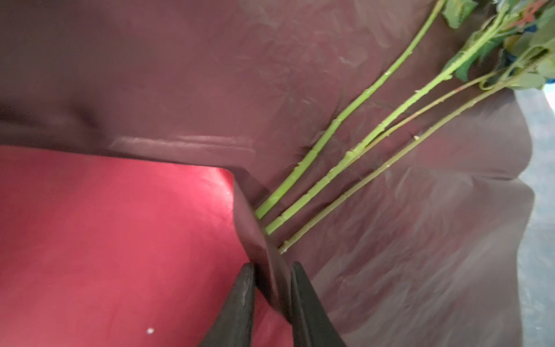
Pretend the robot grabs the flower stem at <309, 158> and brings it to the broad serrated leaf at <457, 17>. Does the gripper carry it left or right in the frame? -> Right.
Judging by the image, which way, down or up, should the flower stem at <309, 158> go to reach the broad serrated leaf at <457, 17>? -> Up.
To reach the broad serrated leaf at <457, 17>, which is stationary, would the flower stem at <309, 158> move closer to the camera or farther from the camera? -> Farther.
